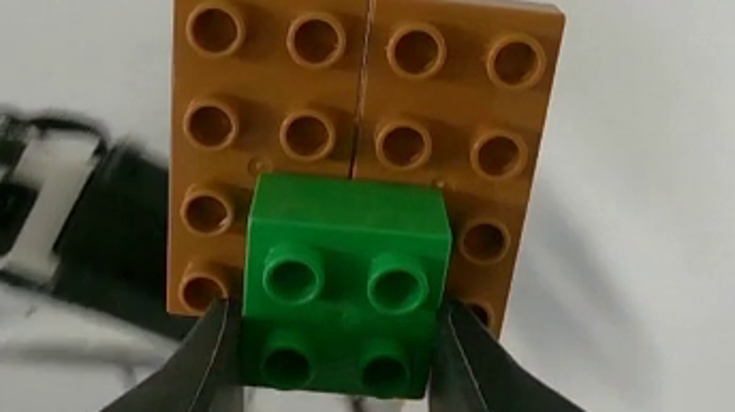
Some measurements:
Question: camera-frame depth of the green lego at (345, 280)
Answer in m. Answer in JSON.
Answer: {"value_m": 0.128}

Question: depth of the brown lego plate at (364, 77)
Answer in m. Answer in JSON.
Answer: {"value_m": 0.134}

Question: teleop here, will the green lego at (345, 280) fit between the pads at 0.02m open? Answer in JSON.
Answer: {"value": false}

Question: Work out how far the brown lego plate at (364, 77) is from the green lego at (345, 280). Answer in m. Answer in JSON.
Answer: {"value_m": 0.032}

